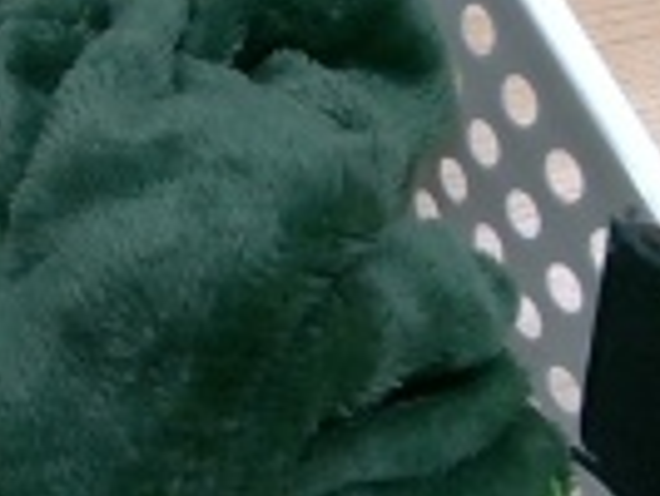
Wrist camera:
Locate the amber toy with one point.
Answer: not in frame
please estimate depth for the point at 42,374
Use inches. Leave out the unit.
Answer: 4.7
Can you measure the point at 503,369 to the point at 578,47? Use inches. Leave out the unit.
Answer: 2.0
